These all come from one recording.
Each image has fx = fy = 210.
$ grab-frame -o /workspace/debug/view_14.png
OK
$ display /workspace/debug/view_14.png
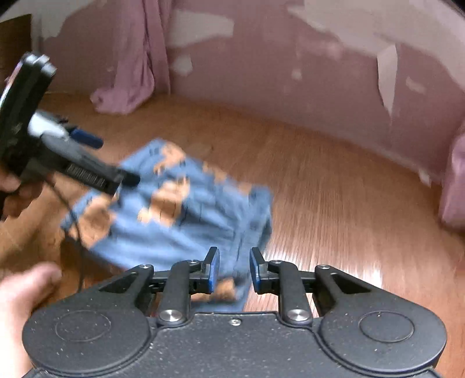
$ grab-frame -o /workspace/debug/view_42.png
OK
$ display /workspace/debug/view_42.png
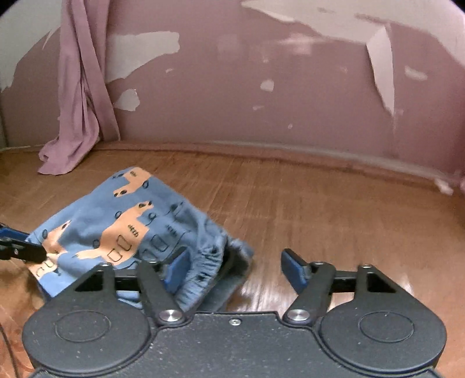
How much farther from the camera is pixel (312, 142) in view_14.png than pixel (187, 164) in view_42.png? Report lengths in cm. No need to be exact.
9 centimeters
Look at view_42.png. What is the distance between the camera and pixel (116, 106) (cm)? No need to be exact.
49 centimeters
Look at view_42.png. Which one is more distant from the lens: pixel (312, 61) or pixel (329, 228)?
pixel (312, 61)
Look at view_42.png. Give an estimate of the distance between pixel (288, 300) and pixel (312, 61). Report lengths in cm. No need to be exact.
43 centimeters
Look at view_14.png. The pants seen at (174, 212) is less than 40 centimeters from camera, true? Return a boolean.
true
